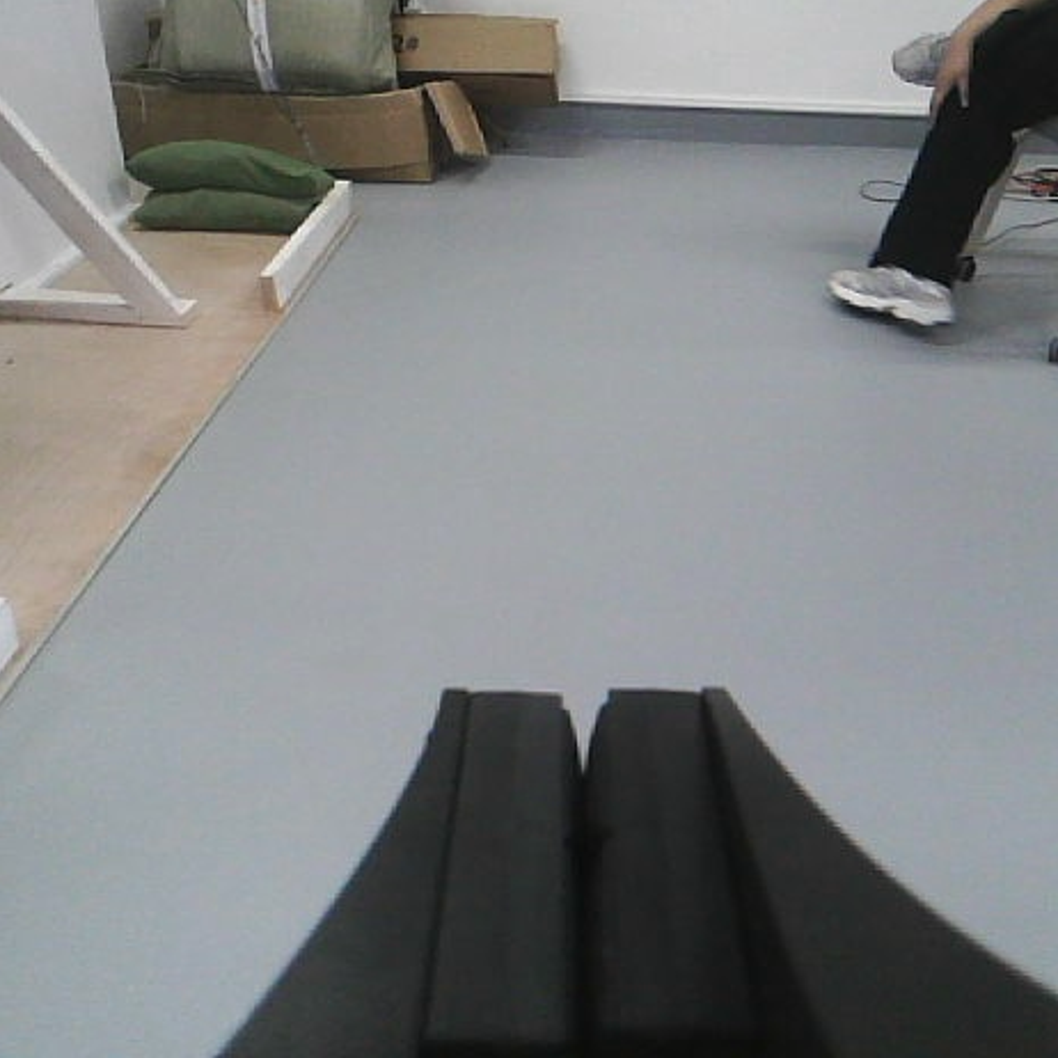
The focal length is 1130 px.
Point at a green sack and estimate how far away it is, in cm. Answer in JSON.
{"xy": [175, 166], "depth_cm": 277.9}
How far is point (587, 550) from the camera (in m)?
1.730
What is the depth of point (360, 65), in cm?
307.2
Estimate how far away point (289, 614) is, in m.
1.580
